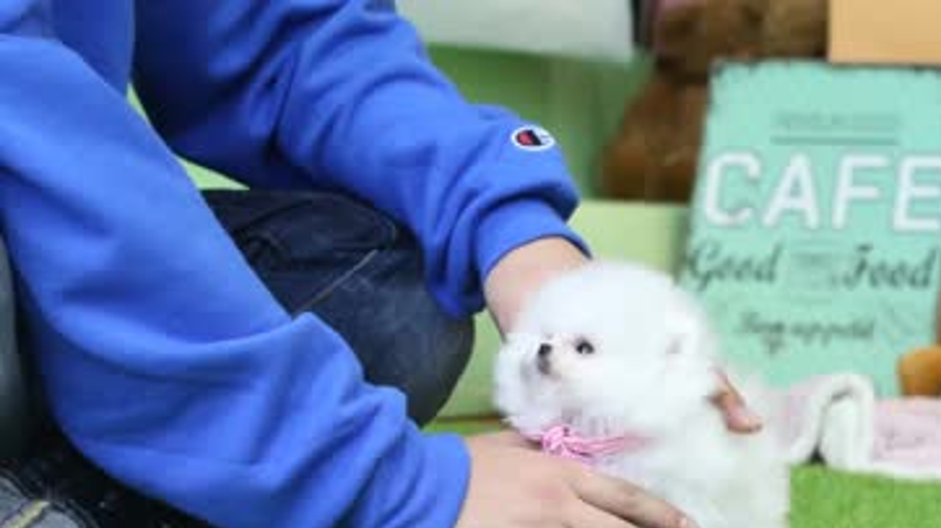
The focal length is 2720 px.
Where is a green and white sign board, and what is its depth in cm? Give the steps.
Location: (825, 214)
Edges: (791, 381), (856, 66)
Size in pixels = √((856 − 791)² + (381 − 66)²) = 322 px
Physical size ≈ 37.7 cm
Distance = focal length × physical size ÷ size in pixels = 2720 × 37.7 ÷ 322 = 318.5 cm
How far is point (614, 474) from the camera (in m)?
1.755
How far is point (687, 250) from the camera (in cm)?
322.8
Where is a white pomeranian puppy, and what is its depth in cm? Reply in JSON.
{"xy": [648, 412], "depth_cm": 174.3}
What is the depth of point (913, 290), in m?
3.146
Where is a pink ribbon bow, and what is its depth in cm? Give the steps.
Location: (580, 443)
Edges: (526, 438), (638, 446)
Size in pixels = √((638 − 526)² + (446 − 438)²) = 112 px
Physical size ≈ 7.2 cm
Distance = focal length × physical size ÷ size in pixels = 2720 × 7.2 ÷ 112 = 174.9 cm
